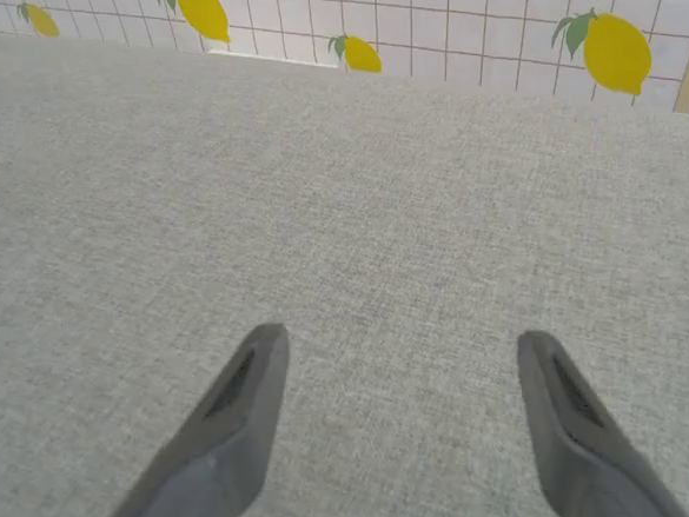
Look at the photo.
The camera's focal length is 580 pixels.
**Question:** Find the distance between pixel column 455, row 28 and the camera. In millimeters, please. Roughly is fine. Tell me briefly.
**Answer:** Roughly 754 mm from the viewpoint.

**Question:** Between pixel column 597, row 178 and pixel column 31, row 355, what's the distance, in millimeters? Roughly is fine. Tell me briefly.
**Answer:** The distance is about 185 mm.

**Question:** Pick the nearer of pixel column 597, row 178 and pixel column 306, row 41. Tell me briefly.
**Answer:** It's pixel column 597, row 178.

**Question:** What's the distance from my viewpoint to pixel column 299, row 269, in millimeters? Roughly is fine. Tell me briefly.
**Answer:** It's about 169 mm away.

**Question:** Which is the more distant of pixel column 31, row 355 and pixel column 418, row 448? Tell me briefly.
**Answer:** Probably pixel column 31, row 355.

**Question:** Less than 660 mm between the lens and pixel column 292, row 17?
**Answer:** No.

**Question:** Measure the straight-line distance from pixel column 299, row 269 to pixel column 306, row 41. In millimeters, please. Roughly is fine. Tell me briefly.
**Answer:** I'd say 754 mm.

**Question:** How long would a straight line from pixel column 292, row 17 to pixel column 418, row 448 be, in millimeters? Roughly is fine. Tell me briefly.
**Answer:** About 816 mm, straight-line.

